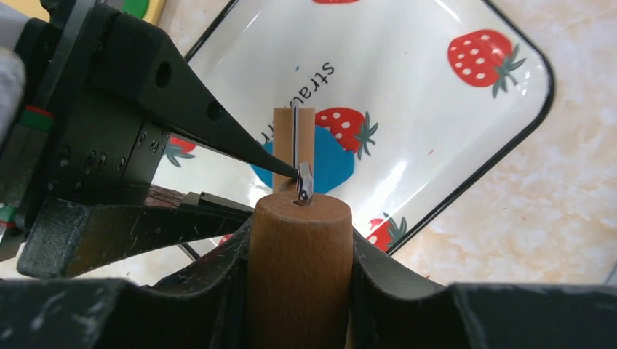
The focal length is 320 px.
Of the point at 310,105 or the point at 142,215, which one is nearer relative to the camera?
the point at 142,215

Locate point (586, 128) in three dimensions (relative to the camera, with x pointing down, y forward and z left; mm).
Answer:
(-42, 269, -240)

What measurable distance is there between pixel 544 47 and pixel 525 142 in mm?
81

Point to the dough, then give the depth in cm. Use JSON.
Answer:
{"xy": [330, 163], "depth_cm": 30.1}

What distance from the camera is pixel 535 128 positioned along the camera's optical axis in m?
0.271

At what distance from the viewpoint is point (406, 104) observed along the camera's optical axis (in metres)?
0.285

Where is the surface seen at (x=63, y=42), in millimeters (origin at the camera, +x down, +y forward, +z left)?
(-34, 79, 63)

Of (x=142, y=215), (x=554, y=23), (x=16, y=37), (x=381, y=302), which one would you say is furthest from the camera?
(x=554, y=23)

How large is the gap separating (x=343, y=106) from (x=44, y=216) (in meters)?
0.247

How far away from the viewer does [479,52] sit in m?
0.271

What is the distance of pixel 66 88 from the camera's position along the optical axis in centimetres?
7.8

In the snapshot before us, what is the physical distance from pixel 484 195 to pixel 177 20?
33.6cm

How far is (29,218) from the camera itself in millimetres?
77

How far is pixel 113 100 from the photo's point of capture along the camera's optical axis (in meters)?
0.095

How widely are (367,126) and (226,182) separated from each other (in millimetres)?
149

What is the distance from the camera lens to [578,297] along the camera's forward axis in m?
0.033

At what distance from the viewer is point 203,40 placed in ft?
0.984

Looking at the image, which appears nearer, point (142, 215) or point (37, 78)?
point (37, 78)
